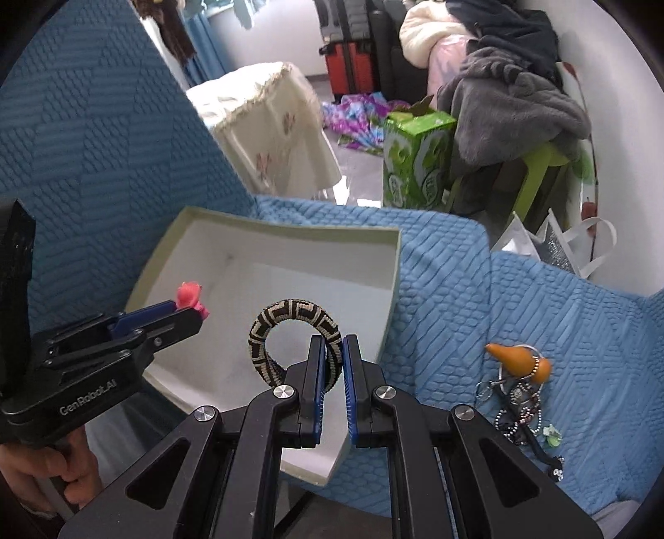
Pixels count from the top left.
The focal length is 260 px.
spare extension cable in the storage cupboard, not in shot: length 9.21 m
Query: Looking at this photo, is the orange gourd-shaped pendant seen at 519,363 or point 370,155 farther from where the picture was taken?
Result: Point 370,155.
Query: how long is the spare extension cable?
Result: The spare extension cable is 9.21 m long.
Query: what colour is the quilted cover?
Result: The quilted cover is blue.
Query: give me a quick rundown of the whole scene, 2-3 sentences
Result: Black gripper jaws with blue inner pads are in front of a patterned ring, over a shallow white box on a blue quilted cover. A keychain-like bunch lies to the right, and a hand holds another gripper at the left. Behind are a green box, piled clothes, luggage and a covered piece of furniture.
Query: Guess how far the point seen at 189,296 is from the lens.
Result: 16.1 cm.
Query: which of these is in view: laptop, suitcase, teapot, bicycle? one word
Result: Suitcase
